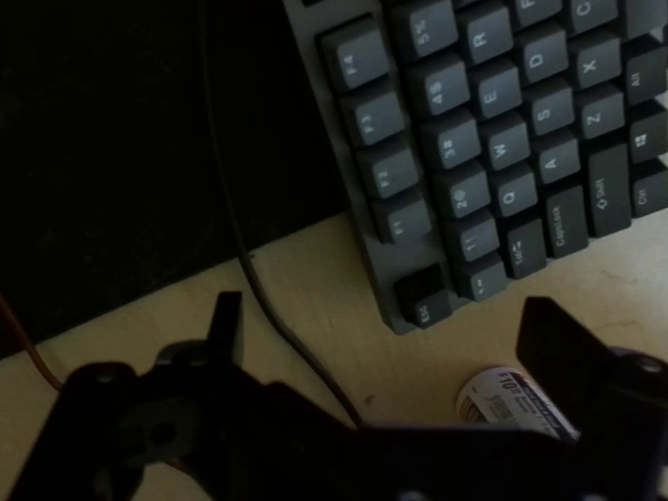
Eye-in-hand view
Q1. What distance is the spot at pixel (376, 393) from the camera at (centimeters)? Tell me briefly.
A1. Maybe 25.0 cm.

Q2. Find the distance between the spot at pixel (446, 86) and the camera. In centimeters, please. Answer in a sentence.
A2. That's 16.2 cm.

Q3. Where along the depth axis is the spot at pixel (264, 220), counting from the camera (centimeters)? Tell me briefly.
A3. 19.7 cm or so.

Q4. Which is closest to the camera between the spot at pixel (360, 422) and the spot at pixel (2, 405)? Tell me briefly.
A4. The spot at pixel (2, 405).

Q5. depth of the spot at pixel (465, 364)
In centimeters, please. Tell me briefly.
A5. About 25.8 cm from the camera.

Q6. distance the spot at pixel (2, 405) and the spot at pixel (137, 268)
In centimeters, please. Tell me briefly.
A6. 8.7 cm or so.

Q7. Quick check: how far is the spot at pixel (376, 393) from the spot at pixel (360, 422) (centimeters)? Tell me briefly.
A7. Around 1.6 cm.

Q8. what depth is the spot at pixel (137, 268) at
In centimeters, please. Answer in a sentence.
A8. It's about 19.3 cm away.

